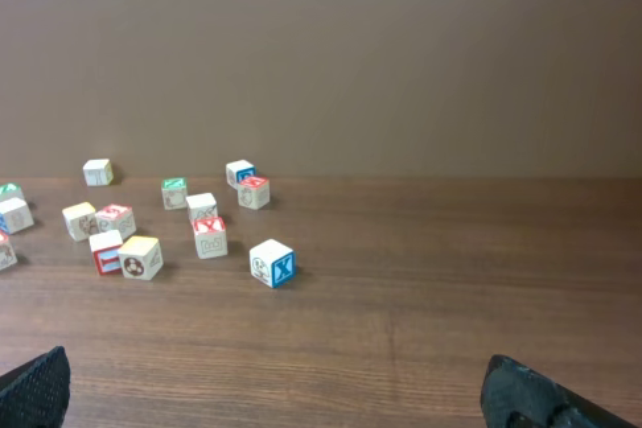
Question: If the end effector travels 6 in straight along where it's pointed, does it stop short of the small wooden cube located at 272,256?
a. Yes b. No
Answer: a

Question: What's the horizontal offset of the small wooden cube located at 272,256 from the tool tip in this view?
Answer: Left: 0.2 in

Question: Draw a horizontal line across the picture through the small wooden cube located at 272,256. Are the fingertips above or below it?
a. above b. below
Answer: b

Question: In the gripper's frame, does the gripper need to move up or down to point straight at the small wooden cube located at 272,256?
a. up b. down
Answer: b

